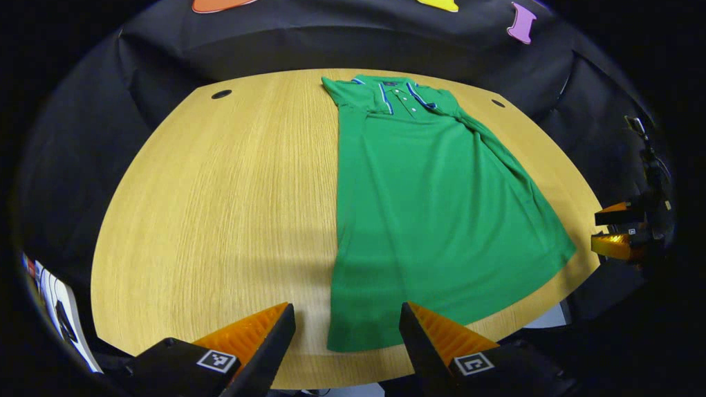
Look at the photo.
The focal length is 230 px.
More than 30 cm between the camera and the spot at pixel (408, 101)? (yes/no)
Yes.
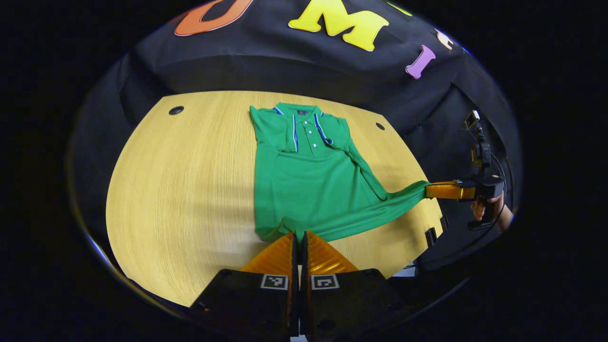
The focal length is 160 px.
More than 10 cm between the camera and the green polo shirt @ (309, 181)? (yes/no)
Yes.
